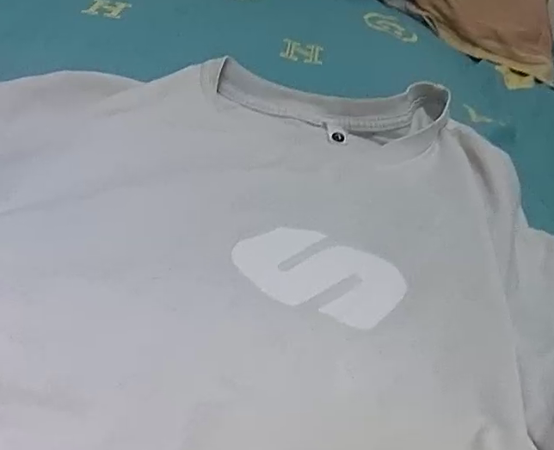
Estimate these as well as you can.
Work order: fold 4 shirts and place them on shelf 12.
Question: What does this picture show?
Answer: A pale grey T-shirt with a white design on the chest is spread out on teal patterned fabric.

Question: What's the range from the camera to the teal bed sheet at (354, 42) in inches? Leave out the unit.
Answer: 28.0

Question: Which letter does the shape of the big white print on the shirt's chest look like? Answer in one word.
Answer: S

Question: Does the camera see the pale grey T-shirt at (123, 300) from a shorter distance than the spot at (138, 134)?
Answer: Yes

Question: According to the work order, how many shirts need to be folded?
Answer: The work order says to fold 4 shirts.

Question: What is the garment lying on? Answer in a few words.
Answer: A teal patterned cloth

